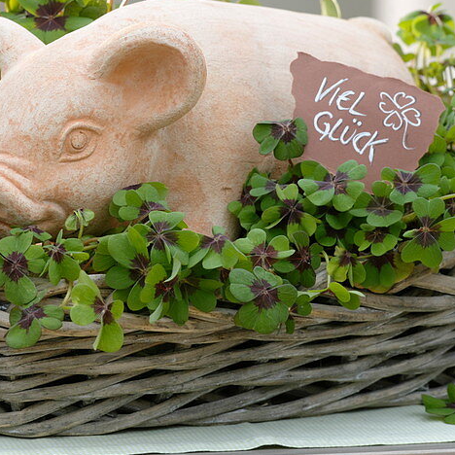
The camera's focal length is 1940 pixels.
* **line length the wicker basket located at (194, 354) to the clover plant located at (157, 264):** 6 centimetres
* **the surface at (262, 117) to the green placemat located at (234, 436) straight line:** 17 centimetres
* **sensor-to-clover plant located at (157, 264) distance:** 94 centimetres
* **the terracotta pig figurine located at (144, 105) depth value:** 99 centimetres
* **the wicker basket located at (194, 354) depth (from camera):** 98 centimetres
